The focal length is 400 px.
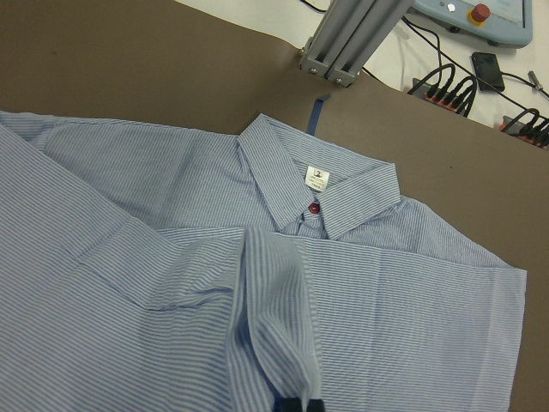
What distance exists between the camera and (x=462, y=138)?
1.676 feet

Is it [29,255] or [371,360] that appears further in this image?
[371,360]

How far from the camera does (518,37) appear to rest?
0.708 meters

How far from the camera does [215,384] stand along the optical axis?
0.257m

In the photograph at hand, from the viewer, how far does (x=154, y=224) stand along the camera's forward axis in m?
0.377

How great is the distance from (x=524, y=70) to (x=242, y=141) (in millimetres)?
617

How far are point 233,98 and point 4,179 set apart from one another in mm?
231

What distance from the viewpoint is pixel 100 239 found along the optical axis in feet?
1.115

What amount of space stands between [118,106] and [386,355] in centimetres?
36.7

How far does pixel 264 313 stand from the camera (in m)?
0.196

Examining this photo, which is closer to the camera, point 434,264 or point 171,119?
point 171,119

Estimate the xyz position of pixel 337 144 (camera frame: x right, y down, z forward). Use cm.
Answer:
(7.2, -7.3, 45.8)

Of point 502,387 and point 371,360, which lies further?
point 502,387

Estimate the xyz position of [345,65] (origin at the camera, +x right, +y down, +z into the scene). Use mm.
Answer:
(79, -160, 446)

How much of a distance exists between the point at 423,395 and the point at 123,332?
0.295m

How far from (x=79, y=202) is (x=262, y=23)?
405 millimetres

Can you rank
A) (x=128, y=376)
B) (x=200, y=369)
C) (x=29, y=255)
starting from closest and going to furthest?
(x=200, y=369) < (x=128, y=376) < (x=29, y=255)

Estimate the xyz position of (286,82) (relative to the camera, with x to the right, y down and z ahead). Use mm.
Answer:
(14, -145, 461)

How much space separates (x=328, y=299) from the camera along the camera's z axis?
39.9cm

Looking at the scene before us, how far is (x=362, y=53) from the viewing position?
424 millimetres

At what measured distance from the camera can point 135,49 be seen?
1.388 feet

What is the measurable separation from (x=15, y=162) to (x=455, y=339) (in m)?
0.463

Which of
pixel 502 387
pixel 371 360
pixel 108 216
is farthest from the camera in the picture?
pixel 502 387
